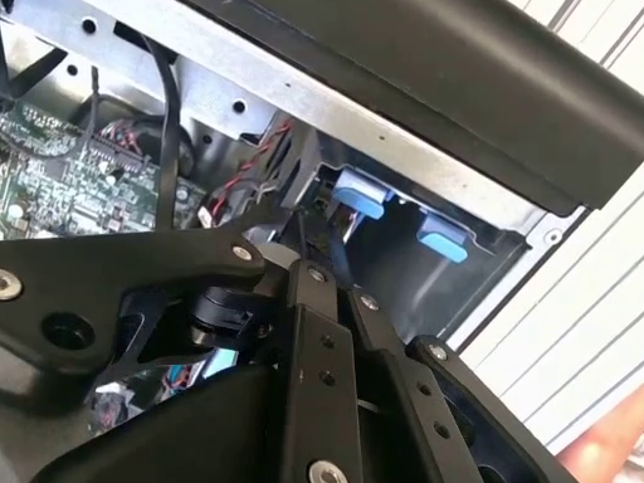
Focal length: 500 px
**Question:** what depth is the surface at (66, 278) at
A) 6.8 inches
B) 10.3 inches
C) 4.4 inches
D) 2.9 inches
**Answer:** D) 2.9 inches

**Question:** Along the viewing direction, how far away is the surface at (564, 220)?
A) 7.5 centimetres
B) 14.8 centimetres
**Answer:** B) 14.8 centimetres

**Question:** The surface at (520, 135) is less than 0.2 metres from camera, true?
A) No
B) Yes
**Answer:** B) Yes

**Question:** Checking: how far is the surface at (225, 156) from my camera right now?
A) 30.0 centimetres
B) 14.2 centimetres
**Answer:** A) 30.0 centimetres

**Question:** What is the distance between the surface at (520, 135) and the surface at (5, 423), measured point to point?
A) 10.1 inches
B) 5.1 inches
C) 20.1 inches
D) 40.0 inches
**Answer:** B) 5.1 inches

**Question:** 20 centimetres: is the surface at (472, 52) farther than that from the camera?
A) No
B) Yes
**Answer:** A) No

